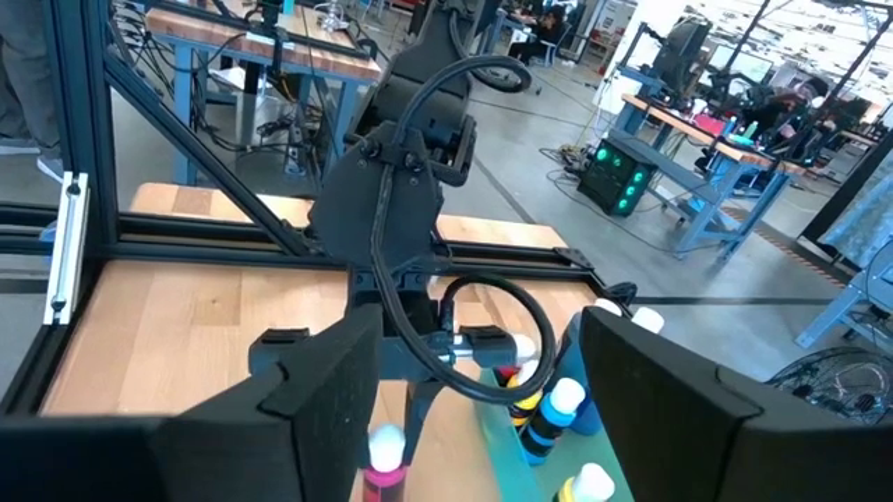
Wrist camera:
What two moves in the plane at right angles to the fingers would put the TCP in line with the pink bottle, in centimeters? Return JSON. Positive means right and down. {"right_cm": -5.3, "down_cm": 21.4}
Moving forward 7.4 centimetres along where it's aimed, does the hand stay short of the pink bottle? Return JSON. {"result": true}
